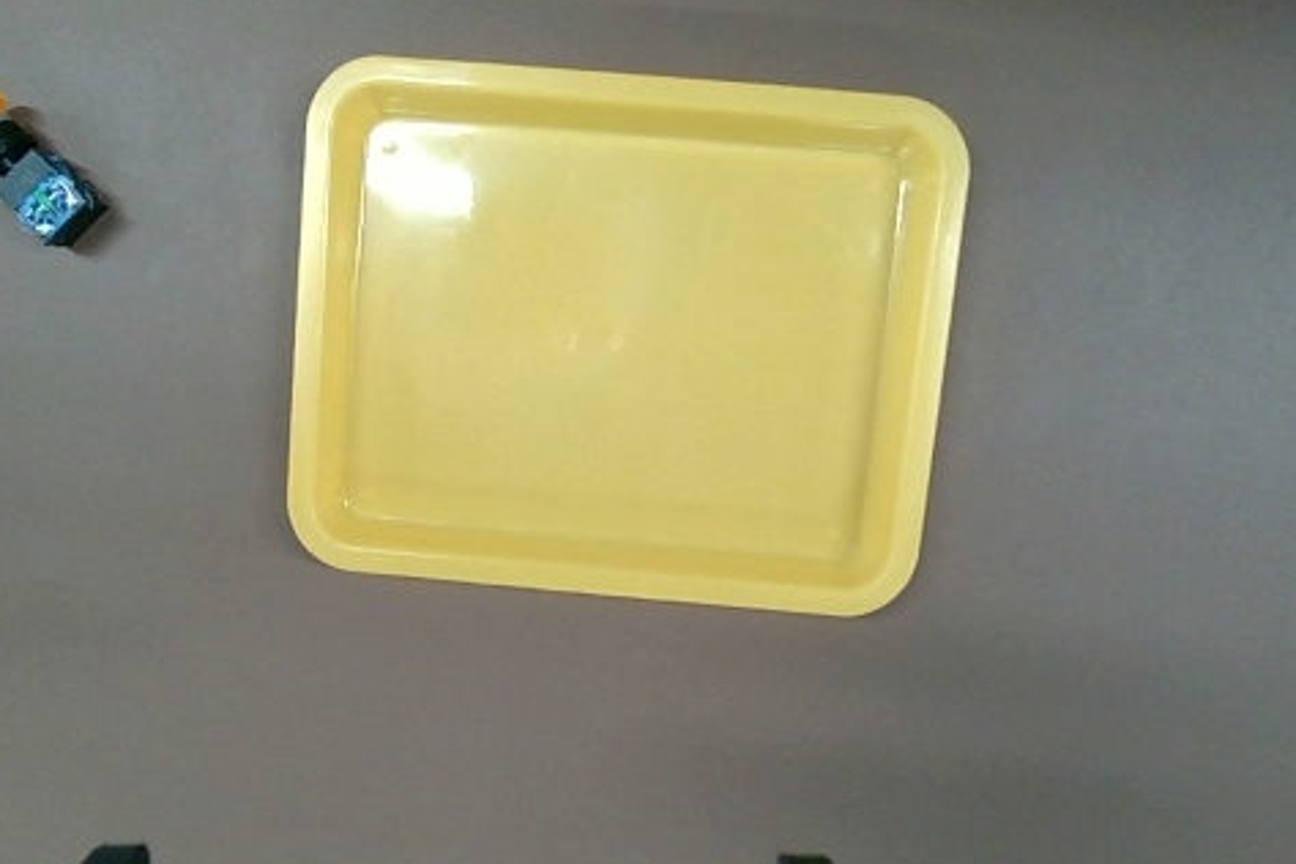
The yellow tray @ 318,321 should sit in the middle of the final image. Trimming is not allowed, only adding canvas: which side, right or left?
Left
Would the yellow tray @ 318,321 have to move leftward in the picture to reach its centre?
No
